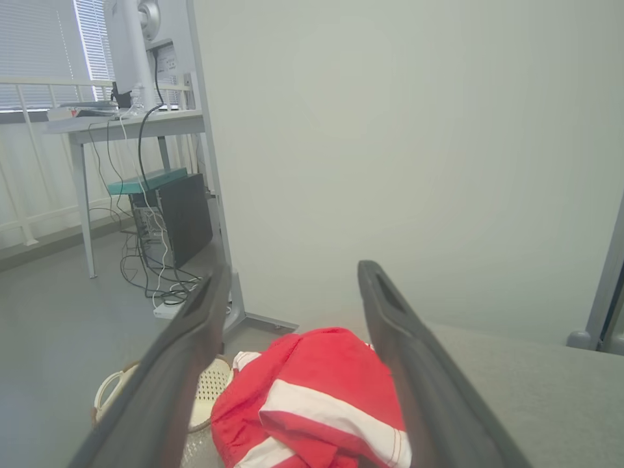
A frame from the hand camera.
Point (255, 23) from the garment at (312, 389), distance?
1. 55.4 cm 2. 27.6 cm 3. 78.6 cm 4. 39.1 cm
3
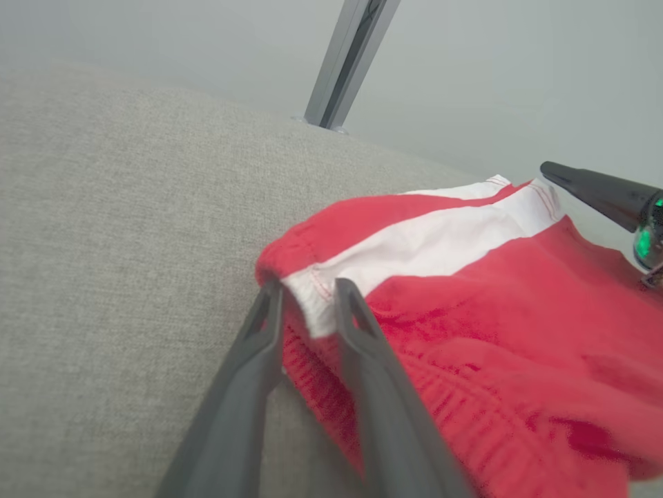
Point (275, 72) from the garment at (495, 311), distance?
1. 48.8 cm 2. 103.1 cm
1
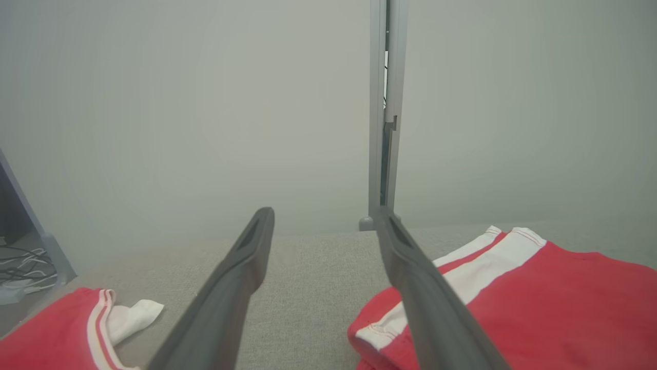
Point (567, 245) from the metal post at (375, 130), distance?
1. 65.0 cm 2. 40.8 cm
2
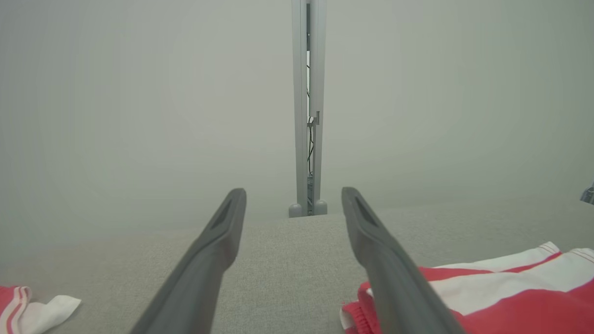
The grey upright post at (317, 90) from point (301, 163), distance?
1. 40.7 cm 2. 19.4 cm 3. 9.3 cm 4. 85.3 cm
2
